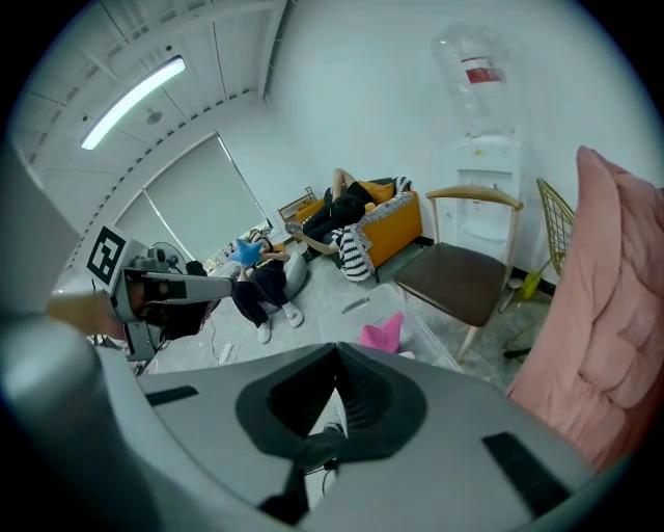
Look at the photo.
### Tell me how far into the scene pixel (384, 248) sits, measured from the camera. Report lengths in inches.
44.3 inches

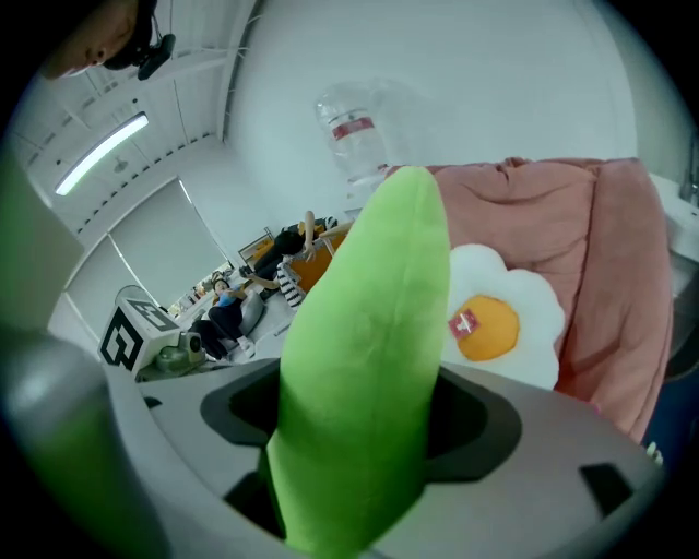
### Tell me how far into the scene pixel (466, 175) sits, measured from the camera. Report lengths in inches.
11.1 inches

